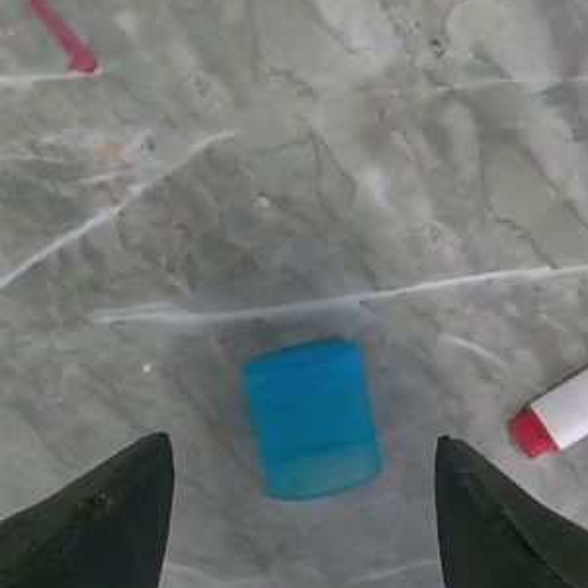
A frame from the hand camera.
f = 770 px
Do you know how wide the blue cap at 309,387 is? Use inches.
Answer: 1.0 in
